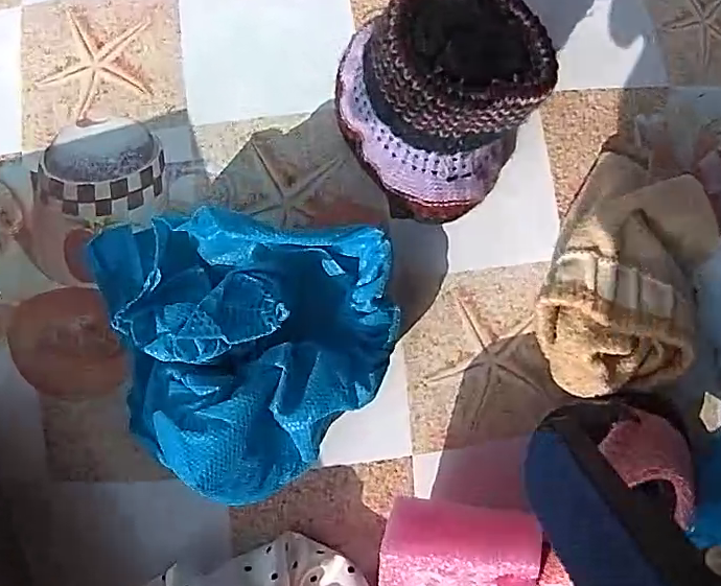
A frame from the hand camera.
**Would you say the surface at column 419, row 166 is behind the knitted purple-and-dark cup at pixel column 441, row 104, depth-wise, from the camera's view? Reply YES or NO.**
YES

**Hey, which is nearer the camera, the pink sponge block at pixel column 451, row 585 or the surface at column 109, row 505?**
The pink sponge block at pixel column 451, row 585.

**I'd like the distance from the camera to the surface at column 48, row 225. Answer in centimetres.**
That's 21.4 cm.

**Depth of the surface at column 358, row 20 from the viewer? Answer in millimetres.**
The surface at column 358, row 20 sits about 229 mm away.

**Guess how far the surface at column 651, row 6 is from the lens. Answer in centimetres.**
Close to 24.3 cm.

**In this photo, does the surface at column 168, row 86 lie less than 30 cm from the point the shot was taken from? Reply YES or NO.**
YES

